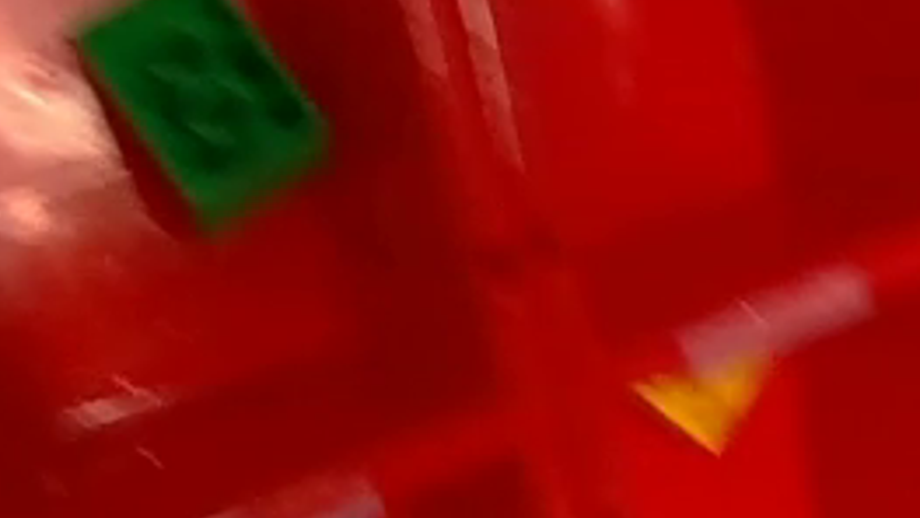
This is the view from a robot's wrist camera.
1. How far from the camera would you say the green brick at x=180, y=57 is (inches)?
11.0 in
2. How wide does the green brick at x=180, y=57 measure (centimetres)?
3.2 cm
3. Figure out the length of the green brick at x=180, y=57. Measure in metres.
0.049 m
